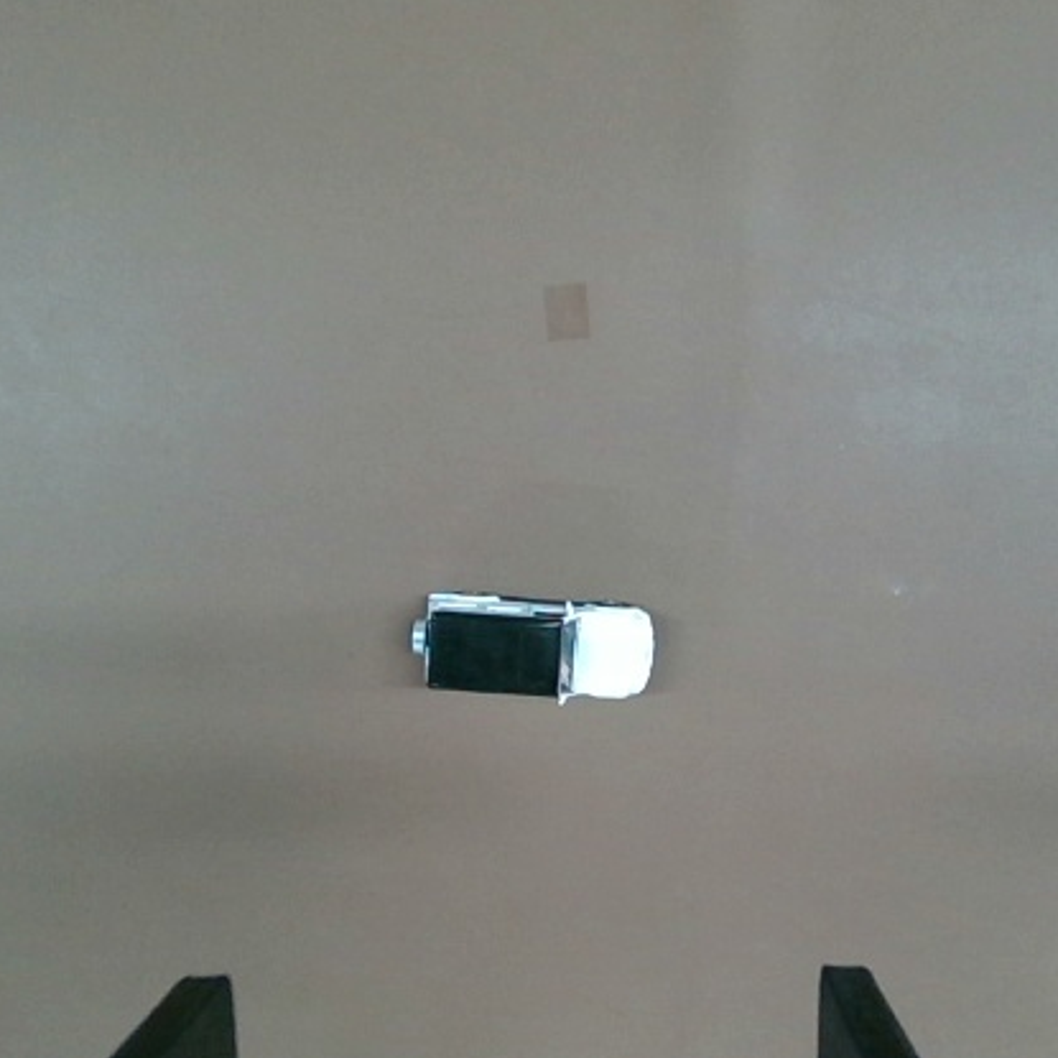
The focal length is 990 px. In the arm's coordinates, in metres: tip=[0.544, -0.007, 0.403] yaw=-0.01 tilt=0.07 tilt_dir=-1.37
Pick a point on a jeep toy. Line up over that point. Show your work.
Jeep toy: at (531, 651)
Spot straight below the gripper: (567, 626)
Offset right in the image ≈ -0.019 m
Offset up in the image ≈ -0.012 m
Image right, in the arm's axes = (cos(yaw), sin(yaw)) = (cos(-0.01), sin(-0.01)) = (1.000, -0.010)
Image up, in the arm's axes = (-sin(yaw), cos(yaw)) = (0.010, 1.000)
Move = offset right × image right + offset up × image up = -0.019 × (1.000, -0.010) + (-0.012) × (0.010, 1.000) = (-0.019, -0.012) m
New position = tip + move = (0.544, -0.007) + (-0.019, -0.012) = (0.525, -0.019) m
Length of the move = √((-0.019)² + (-0.012)²) = 0.022 m
Lined up already (within 0.02 m)? 0.022 ≥ 0.02, so no
